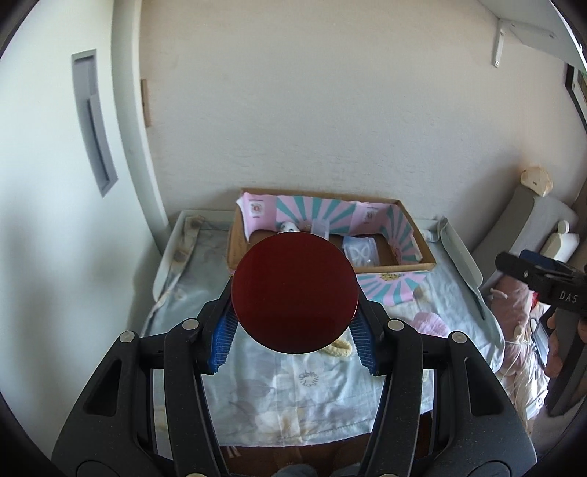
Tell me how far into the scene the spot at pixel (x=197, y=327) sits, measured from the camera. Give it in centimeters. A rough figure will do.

~8 centimeters

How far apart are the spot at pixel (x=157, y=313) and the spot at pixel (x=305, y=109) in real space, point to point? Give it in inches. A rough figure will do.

~15 inches

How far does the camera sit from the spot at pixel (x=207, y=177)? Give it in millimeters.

~353 millimeters

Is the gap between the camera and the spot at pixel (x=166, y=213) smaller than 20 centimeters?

no

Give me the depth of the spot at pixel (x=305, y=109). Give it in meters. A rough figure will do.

~0.28 meters

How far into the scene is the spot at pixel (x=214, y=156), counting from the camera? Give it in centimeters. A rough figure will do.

~33 centimeters

